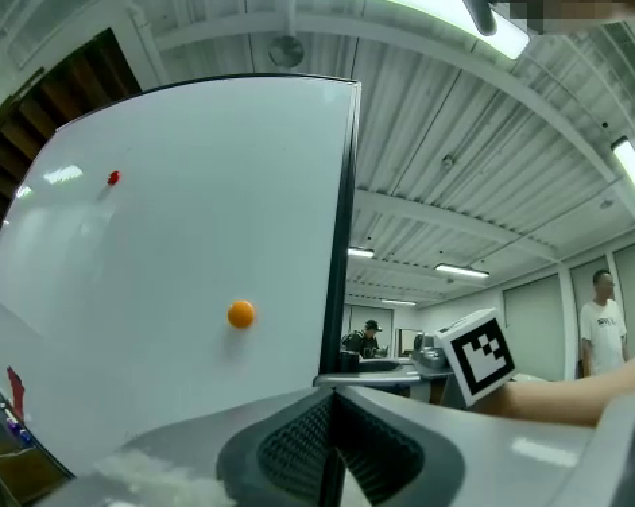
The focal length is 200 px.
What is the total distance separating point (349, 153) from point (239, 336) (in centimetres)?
30.6

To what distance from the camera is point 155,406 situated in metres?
0.159

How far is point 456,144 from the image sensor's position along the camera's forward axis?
1.519 meters

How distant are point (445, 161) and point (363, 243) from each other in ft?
5.647

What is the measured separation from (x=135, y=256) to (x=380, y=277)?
11.226ft

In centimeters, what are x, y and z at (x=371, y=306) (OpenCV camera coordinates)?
(95.9, 93.7, 344.1)

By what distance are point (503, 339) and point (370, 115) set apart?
1.822 meters

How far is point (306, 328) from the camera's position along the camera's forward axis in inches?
8.17

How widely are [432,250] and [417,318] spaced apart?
1.291 meters

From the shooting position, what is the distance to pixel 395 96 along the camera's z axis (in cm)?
129.9

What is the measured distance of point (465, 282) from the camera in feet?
10.311

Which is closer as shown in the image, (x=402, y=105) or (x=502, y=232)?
(x=402, y=105)

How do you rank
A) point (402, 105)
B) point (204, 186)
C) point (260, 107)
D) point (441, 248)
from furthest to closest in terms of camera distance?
point (441, 248)
point (402, 105)
point (260, 107)
point (204, 186)

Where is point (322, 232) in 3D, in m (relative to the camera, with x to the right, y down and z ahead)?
(0.007, -0.026, 0.252)

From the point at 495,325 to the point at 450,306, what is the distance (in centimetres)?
401.6

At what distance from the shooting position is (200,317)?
0.668 ft

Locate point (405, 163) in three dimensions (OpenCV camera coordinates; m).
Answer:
(0.844, -0.894, 1.845)

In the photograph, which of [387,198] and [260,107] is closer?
[260,107]

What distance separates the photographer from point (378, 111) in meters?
1.439

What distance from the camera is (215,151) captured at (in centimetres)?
30.0

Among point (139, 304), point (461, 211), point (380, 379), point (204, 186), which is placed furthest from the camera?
point (461, 211)

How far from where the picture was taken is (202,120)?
1.106ft

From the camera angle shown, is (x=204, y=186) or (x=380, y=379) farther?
(x=204, y=186)
